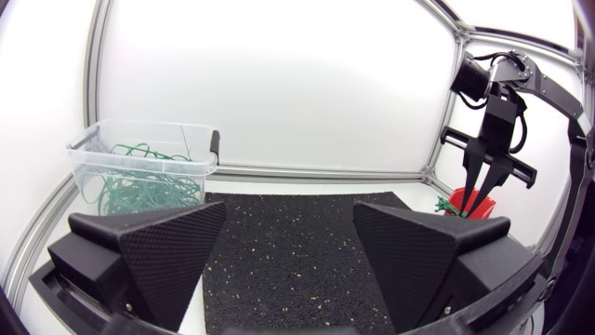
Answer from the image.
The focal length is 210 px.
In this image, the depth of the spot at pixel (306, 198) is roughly 54.7 centimeters.
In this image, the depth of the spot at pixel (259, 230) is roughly 39.6 centimeters.
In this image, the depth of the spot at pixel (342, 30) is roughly 53.2 centimeters.
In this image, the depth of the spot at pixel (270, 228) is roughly 40.8 centimeters.
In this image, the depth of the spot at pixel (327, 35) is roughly 52.9 centimeters.
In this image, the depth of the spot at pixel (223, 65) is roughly 48.8 centimeters.
